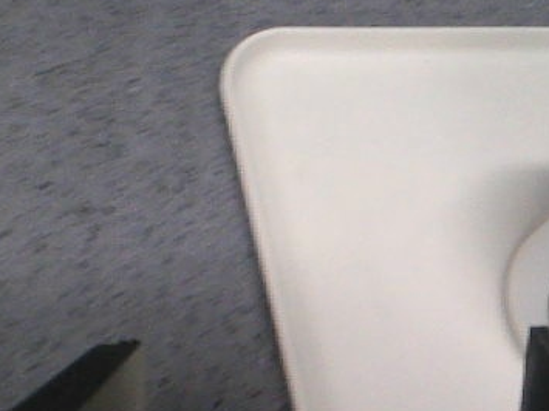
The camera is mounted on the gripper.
The distance from the camera to pixel column 206, row 373 is 10.8 inches.
As far as I can tell, pixel column 87, row 363 is 4.1 inches from the camera.
Of pixel column 511, row 54 and pixel column 368, row 212, the more distant from the viewpoint is pixel column 511, row 54.
